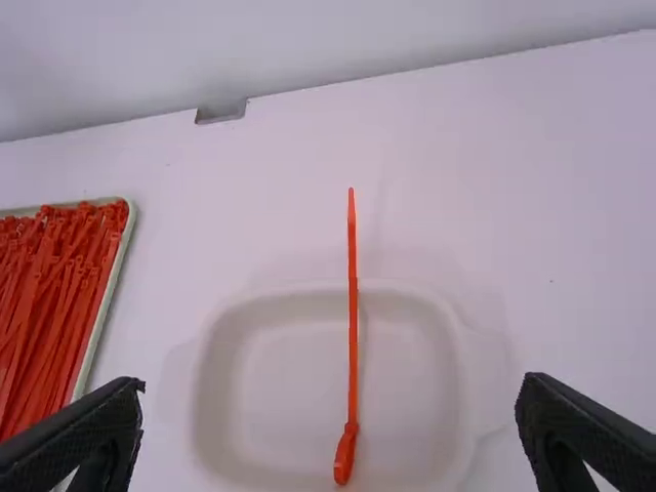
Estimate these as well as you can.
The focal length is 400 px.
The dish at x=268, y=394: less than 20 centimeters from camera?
Nope
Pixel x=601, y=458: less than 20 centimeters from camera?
Yep
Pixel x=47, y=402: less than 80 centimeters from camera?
Yep
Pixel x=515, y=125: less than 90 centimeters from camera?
Yep
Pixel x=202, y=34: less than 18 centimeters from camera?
Nope
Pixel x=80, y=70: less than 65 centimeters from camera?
Yep
